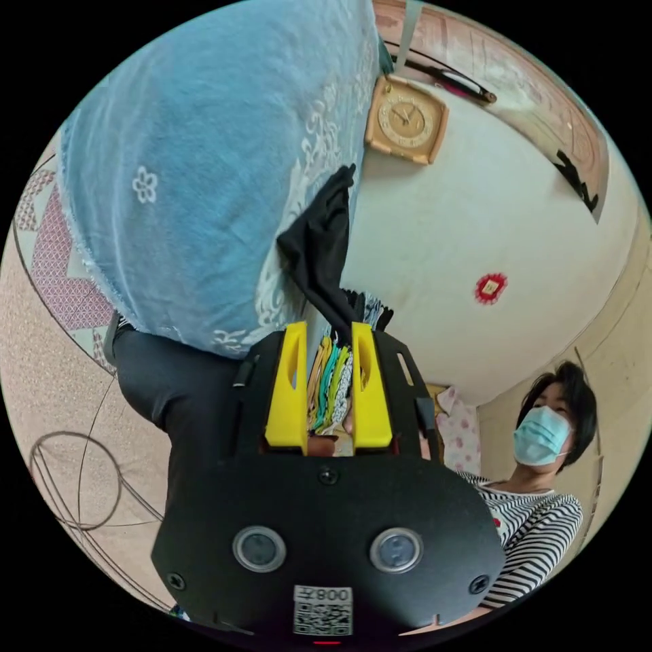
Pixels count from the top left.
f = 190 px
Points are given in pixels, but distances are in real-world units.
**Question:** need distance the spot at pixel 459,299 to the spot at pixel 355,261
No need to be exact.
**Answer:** Roughly 108 centimetres.

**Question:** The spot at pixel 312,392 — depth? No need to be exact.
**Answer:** Roughly 98 centimetres.

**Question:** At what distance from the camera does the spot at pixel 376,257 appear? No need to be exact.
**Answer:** Roughly 145 centimetres.

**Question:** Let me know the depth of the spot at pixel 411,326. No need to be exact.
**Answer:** Roughly 199 centimetres.

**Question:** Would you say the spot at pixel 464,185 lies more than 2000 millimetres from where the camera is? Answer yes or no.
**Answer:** No.

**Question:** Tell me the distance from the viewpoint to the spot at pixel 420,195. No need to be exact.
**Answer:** Roughly 100 centimetres.

